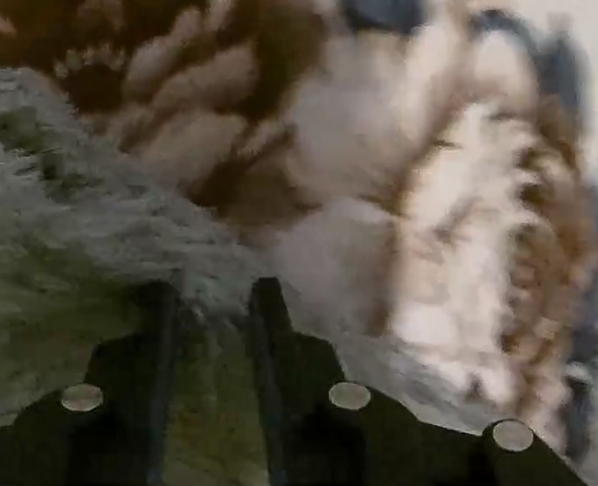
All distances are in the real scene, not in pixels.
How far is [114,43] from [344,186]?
0.083 metres

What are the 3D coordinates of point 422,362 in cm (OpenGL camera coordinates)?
(4.6, -4.4, -19.1)

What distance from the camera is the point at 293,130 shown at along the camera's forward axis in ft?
0.527

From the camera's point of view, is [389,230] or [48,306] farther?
[389,230]

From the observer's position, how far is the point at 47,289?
0.123 m

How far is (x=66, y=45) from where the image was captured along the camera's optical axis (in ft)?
0.429

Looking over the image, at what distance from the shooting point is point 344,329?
0.175m

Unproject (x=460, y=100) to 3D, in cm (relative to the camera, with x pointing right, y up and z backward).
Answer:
(6.1, 5.0, -18.6)

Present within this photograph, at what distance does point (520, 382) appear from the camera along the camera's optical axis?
216 mm

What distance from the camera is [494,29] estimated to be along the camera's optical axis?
7.56 inches

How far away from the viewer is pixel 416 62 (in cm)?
17.7

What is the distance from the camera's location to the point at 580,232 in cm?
22.4

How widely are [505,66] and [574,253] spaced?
0.091 meters

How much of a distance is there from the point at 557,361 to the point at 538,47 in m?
0.139

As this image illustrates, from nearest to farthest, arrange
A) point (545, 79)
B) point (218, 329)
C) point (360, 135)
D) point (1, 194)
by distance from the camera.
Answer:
point (1, 194) → point (218, 329) → point (360, 135) → point (545, 79)

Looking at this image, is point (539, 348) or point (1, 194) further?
point (539, 348)

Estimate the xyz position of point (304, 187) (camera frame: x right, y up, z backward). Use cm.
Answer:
(0.2, 1.7, -16.4)

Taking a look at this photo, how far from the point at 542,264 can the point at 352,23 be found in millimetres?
129

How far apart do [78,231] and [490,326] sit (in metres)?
0.158

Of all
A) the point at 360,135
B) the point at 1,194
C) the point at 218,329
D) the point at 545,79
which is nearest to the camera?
the point at 1,194

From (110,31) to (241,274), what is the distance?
0.254 ft

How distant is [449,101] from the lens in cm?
18.4

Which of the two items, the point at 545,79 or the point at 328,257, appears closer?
the point at 328,257
